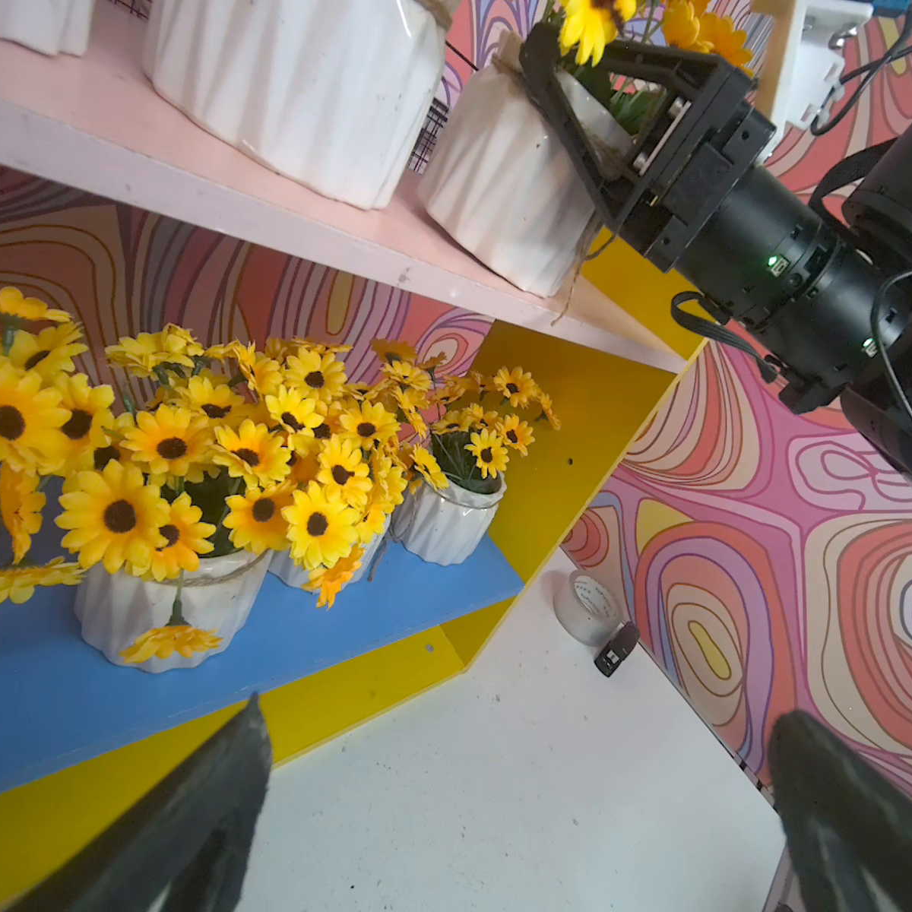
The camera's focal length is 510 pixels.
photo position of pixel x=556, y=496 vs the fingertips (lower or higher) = higher
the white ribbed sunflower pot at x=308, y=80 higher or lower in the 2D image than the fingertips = higher
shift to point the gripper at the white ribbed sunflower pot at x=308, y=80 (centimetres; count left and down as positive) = 6.6, -11.3
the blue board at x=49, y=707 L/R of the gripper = left
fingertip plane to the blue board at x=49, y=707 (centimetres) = 10.6
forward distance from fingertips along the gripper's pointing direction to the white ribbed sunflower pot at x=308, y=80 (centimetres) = 13.1
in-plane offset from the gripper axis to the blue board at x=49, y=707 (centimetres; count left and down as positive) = 22.8, 13.0
